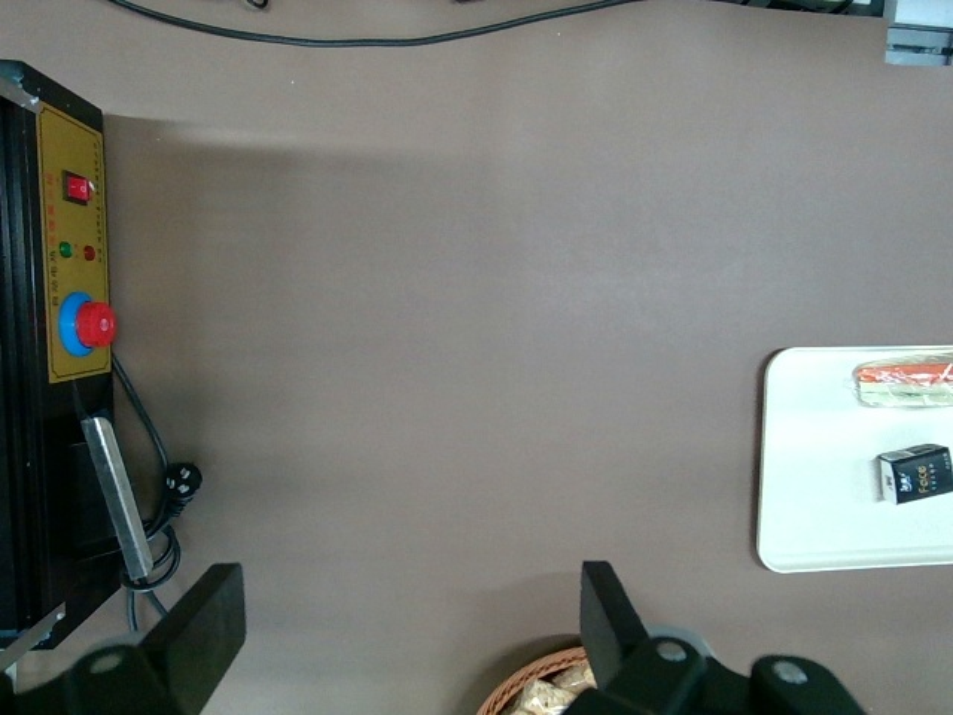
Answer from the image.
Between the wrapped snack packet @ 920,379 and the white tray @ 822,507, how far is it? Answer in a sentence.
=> In the real scene, the white tray @ 822,507 and the wrapped snack packet @ 920,379 are separated by 17.6 centimeters, point to point.
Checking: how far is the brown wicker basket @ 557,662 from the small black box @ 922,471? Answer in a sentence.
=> A straight line from the brown wicker basket @ 557,662 to the small black box @ 922,471 would be 45.1 centimeters long.
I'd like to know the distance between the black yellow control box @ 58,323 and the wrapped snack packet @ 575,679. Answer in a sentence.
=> Between the black yellow control box @ 58,323 and the wrapped snack packet @ 575,679, the distance is 58.7 centimeters.
